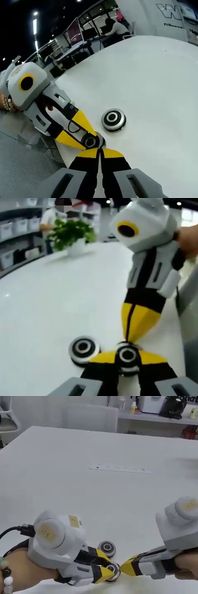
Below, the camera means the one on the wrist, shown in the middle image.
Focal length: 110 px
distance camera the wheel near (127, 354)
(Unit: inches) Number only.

4.6

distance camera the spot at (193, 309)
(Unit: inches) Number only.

6.6

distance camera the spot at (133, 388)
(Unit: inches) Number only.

3.7

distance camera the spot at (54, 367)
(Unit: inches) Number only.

5.1

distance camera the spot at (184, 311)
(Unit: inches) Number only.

7.5

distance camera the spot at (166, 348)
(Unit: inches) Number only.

5.1

